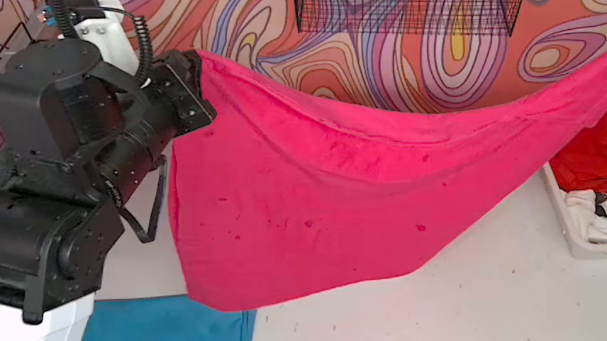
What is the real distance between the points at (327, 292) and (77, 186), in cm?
58.6
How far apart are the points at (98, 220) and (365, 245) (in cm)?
59.9
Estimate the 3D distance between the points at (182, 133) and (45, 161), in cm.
14.1
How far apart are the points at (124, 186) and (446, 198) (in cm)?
52.1
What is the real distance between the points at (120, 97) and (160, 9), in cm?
70.5
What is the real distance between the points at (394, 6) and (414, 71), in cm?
16.9
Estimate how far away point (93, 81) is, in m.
0.338
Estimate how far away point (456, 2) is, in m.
1.049
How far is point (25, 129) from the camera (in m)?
0.324
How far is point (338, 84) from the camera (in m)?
1.193
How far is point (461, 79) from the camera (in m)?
1.187
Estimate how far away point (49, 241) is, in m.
0.322
